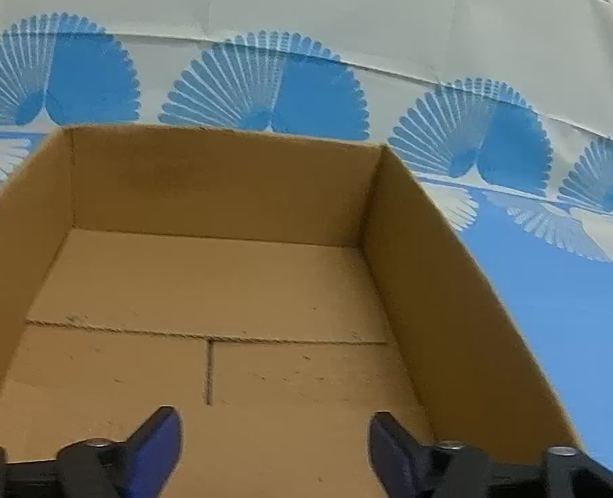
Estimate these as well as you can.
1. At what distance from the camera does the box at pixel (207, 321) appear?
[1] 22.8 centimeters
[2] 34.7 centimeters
2
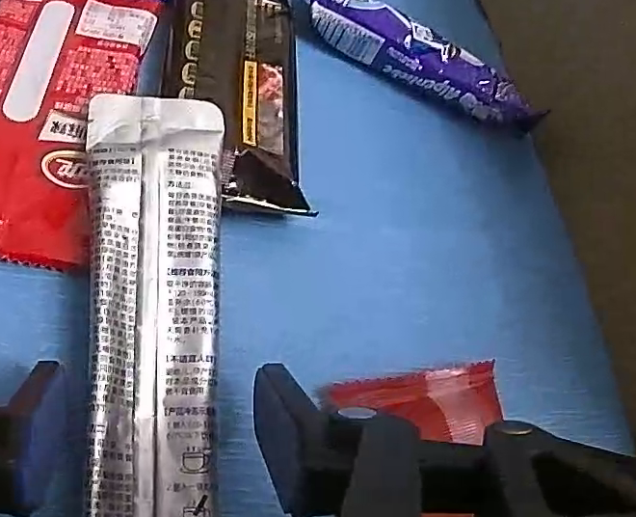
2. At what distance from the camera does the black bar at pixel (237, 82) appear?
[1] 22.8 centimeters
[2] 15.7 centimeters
1
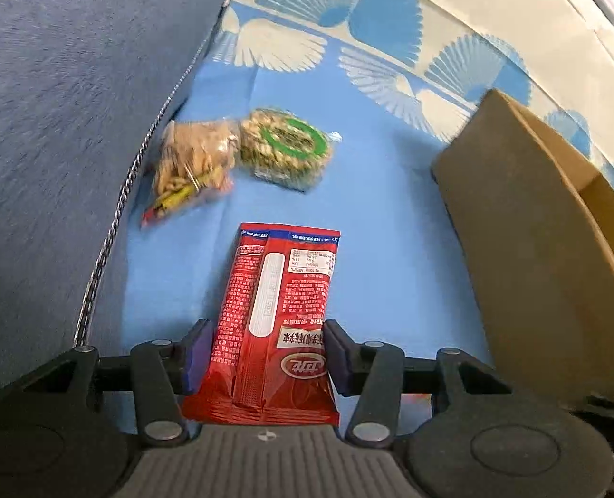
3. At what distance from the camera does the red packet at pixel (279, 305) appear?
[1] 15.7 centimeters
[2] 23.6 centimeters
1
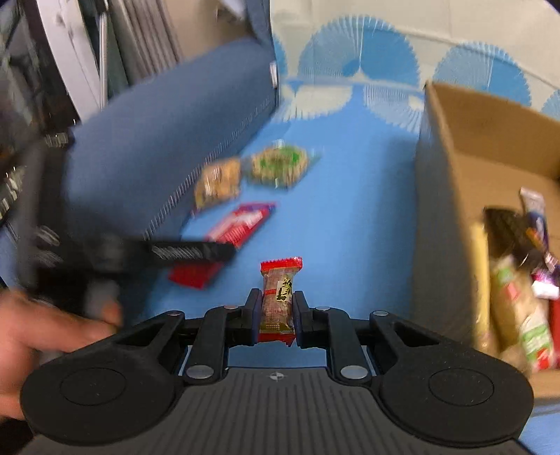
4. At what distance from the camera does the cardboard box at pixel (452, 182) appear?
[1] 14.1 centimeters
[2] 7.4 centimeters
1
